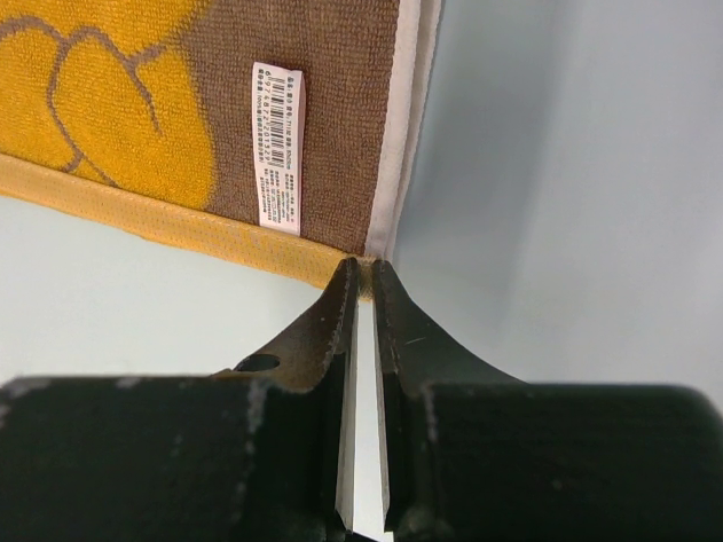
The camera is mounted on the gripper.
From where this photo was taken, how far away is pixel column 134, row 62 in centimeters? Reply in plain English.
The camera sees pixel column 134, row 62 at a depth of 17.4 cm.
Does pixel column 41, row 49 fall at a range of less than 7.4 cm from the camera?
no
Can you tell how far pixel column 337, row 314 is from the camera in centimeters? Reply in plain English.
The range from the camera to pixel column 337, row 314 is 10.7 cm.
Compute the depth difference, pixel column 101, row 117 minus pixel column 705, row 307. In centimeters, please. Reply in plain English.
Taking pixel column 705, row 307 as the reference, pixel column 101, row 117 is farther away by 6.0 cm.
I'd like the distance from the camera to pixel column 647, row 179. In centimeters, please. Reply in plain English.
The depth at pixel column 647, row 179 is 13.2 cm.
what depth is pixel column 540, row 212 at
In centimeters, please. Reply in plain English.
The depth of pixel column 540, row 212 is 14.5 cm.
